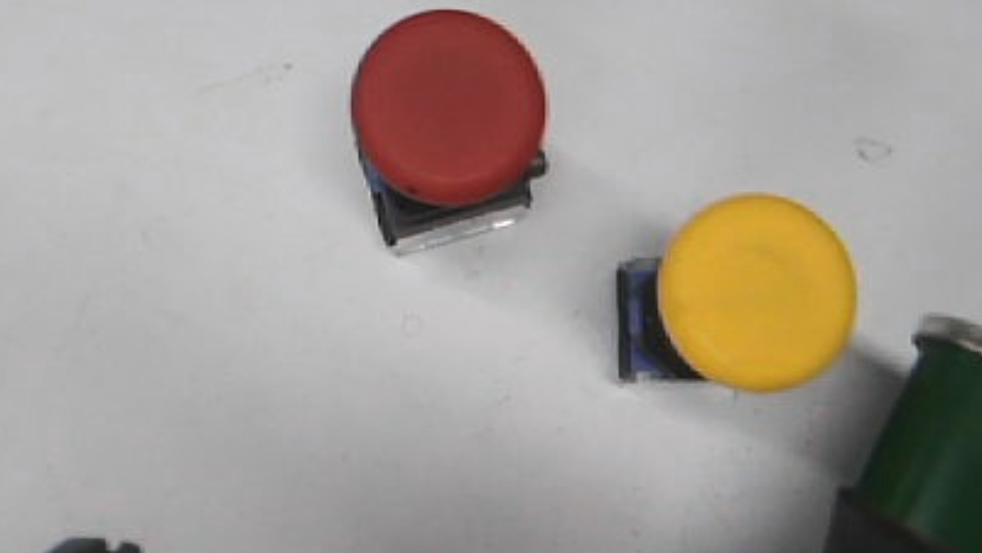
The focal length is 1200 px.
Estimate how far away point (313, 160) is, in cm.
30.9
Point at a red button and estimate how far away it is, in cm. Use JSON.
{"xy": [448, 87], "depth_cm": 23.6}
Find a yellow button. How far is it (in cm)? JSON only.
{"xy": [754, 276], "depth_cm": 23.5}
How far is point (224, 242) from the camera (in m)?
0.305
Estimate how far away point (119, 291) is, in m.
0.302
